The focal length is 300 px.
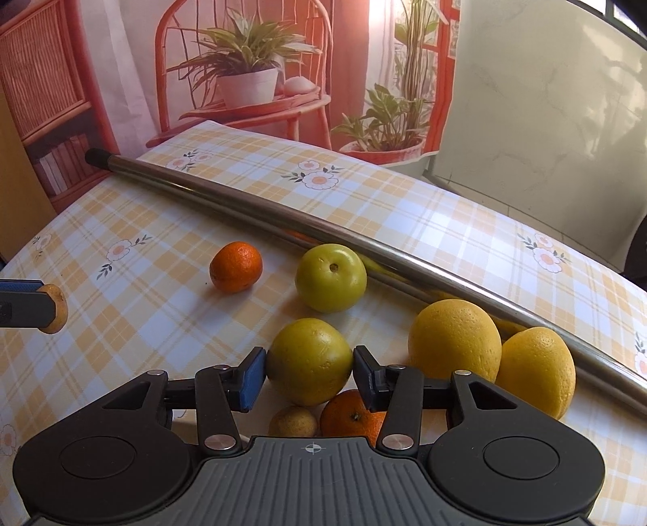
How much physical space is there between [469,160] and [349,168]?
993 millimetres

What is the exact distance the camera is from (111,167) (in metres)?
0.376

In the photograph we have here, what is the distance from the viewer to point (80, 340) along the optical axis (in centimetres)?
20.1

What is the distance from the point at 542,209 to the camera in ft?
3.246

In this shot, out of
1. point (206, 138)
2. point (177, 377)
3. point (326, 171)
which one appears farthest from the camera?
point (206, 138)

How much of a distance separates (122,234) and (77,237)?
8.0 centimetres

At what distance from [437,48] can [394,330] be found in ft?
3.120

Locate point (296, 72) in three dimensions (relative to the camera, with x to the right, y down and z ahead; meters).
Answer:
(-0.031, -0.495, 0.587)

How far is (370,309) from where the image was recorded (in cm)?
21.7

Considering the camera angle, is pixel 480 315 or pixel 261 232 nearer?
pixel 480 315

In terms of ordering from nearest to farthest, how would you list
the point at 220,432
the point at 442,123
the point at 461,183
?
1. the point at 220,432
2. the point at 442,123
3. the point at 461,183

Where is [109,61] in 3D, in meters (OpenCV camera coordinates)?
(-0.391, -0.431, 0.367)

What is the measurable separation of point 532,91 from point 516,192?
452 millimetres

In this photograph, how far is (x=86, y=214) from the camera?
1.042 ft

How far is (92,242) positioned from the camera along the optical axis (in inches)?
11.04

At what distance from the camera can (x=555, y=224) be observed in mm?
989

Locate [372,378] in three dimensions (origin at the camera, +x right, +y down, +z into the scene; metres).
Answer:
(0.022, 0.033, 0.100)

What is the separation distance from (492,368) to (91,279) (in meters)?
0.337

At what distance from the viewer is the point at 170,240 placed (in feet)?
0.894

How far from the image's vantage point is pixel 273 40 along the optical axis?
50.4 cm

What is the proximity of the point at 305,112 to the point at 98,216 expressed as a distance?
0.560 metres

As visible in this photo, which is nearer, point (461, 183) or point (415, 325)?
point (415, 325)

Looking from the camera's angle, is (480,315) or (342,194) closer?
(480,315)
